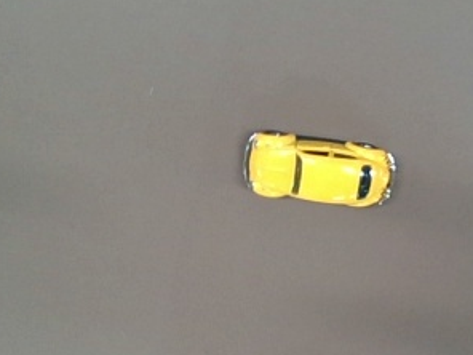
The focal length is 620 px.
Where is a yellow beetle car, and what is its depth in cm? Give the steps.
Pixel: (312, 168)
Endpoints: (245, 160), (391, 179)
Apparent size = sqrt((391 - 245)^2 + (179 - 160)^2) = 147 px
Actual size: about 11.0 cm
Depth = focal length * actual size / apparent size = 620 * 11.0 / 147 = 46.4 cm
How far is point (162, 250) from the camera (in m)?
0.512
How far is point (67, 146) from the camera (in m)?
0.482
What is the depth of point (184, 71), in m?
0.456
